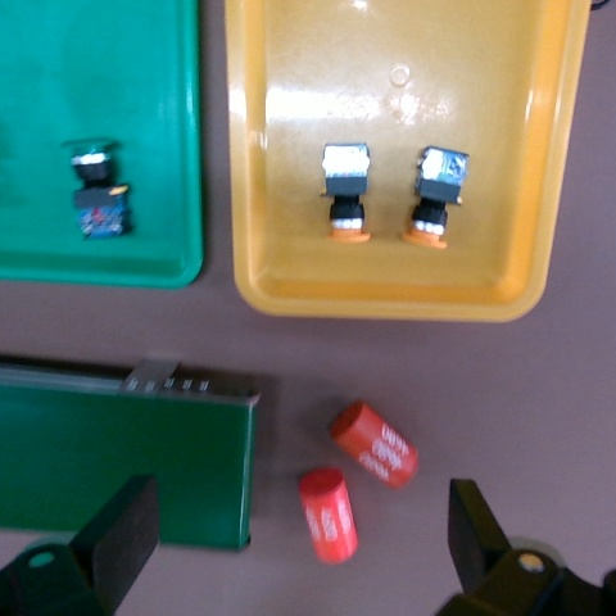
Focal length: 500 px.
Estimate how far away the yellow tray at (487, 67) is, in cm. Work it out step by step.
Actual size ≈ 26.9 cm
Opposite edges: (231, 160), (565, 160)
Apparent size = 565 - 231 = 334 px
Depth = focal length × actual size / apparent size = 500 × 26.9 / 334 = 40.3 cm
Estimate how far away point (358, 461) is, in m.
0.474
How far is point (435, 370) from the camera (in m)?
0.480
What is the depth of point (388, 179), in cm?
42.4
